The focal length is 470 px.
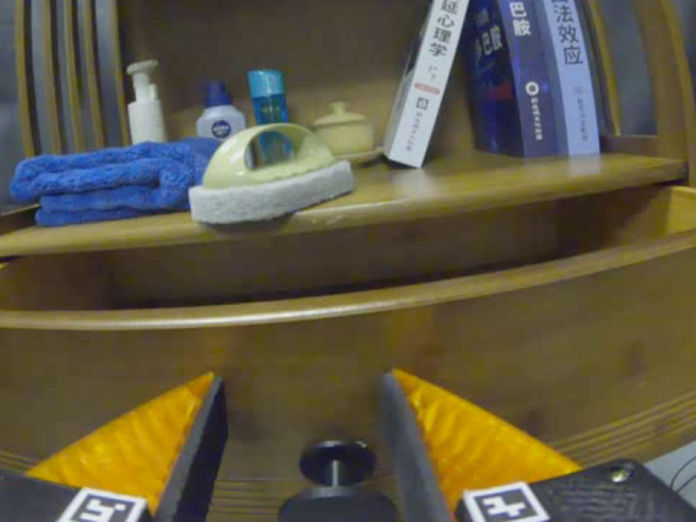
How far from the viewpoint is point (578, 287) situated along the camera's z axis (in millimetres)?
144

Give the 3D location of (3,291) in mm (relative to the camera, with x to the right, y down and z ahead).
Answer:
(-253, 36, 285)

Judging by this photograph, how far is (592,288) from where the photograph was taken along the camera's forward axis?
0.475 feet

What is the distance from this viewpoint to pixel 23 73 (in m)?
0.334

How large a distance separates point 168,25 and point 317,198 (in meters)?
0.477

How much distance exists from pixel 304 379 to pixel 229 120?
463mm

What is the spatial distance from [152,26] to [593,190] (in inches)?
24.01

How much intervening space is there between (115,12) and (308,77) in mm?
303

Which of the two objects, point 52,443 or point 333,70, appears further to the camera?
point 333,70

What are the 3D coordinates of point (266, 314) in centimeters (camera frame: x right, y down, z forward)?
(-2.5, 1.9, 14.4)

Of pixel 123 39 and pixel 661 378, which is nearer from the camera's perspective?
pixel 661 378

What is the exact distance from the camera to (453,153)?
0.545 m

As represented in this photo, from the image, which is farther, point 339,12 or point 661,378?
point 339,12

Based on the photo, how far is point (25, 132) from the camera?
1.153ft

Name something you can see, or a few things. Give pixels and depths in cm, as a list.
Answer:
- drawer [387, 339]: 14.6 cm
- sponge [271, 177]: 26.8 cm
- small jar [342, 130]: 49.6 cm
- blue towel [104, 184]: 31.9 cm

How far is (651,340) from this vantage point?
0.154 m

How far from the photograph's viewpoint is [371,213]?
27.7cm

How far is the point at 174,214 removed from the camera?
0.329 meters
